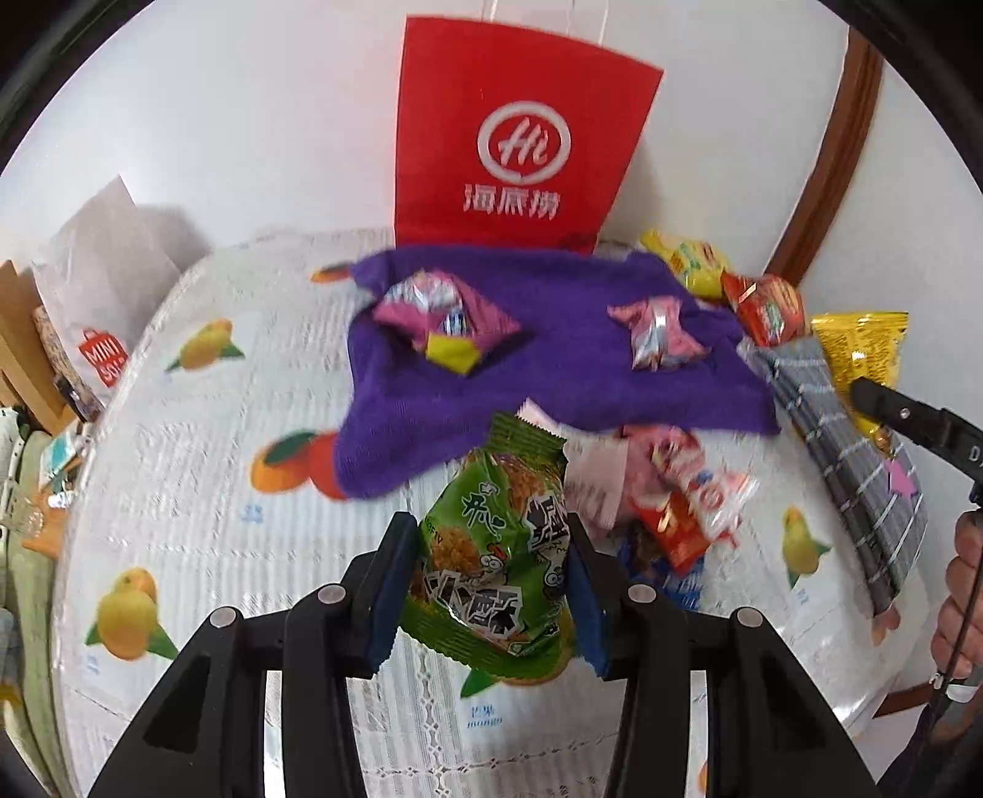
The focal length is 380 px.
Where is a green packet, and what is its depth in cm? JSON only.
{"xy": [486, 591], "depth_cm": 10.0}
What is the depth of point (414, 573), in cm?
10.4
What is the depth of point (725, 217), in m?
0.464
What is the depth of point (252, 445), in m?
0.219
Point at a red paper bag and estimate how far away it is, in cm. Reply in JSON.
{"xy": [520, 126], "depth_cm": 24.8}
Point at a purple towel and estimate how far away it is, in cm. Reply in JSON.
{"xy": [415, 414], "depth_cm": 21.0}
